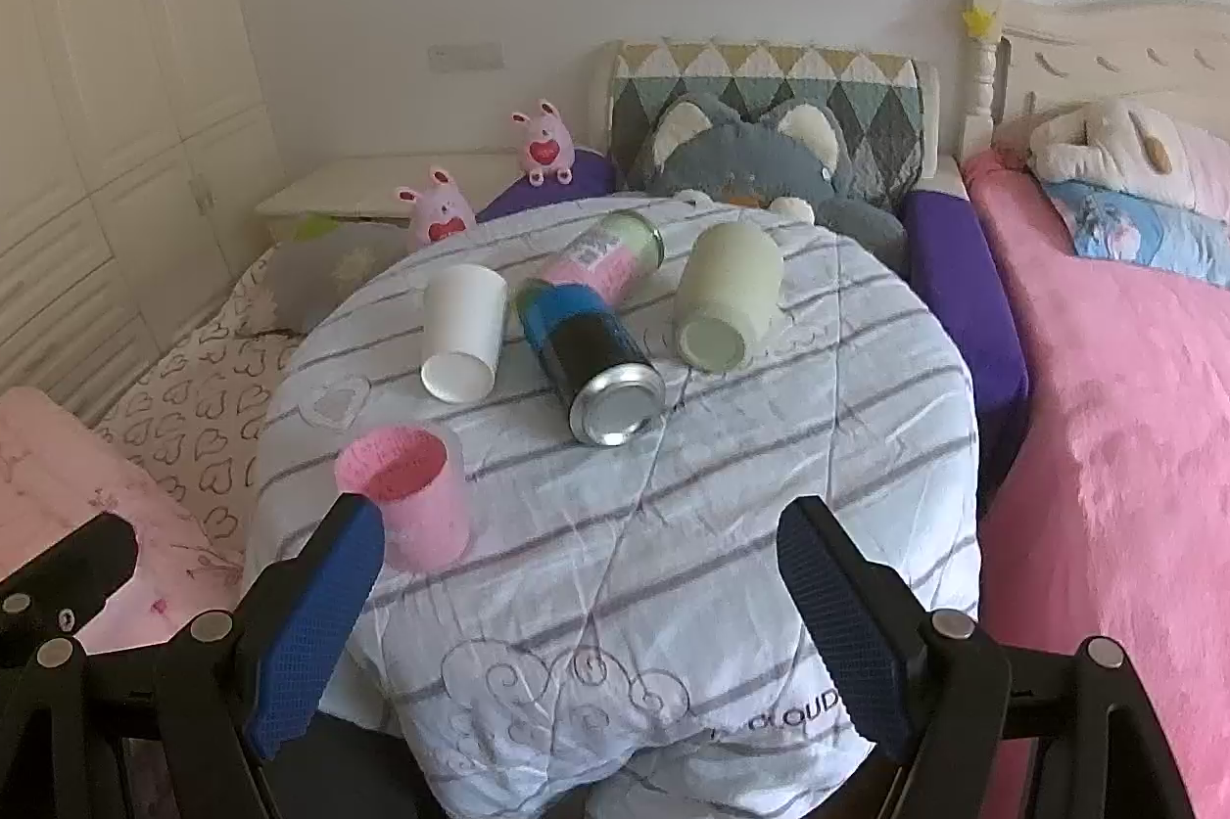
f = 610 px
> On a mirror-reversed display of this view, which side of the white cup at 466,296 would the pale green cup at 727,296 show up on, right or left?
left
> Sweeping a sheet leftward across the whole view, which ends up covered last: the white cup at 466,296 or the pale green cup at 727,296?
the white cup
